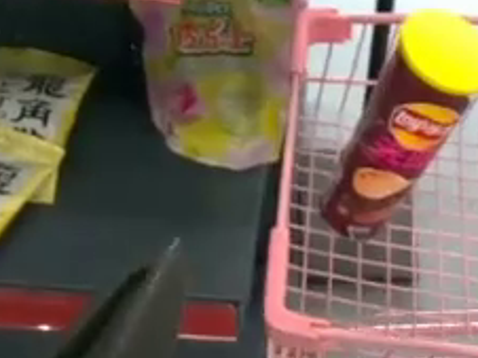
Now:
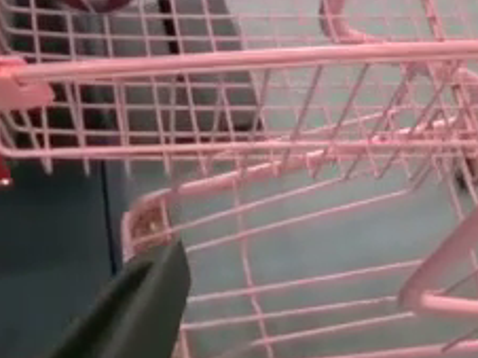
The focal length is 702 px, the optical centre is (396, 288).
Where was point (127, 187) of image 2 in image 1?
hidden
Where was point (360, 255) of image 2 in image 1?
out of view
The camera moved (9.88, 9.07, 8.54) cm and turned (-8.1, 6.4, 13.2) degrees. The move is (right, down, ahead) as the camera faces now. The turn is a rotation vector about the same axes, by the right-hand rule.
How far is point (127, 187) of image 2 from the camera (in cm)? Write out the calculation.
In image 1: hidden, so can't triangulate
Estimated depth ≈ 105.4 cm
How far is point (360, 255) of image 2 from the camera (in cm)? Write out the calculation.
In image 1: out of view, so can't triangulate
Estimated depth ≈ 113.8 cm
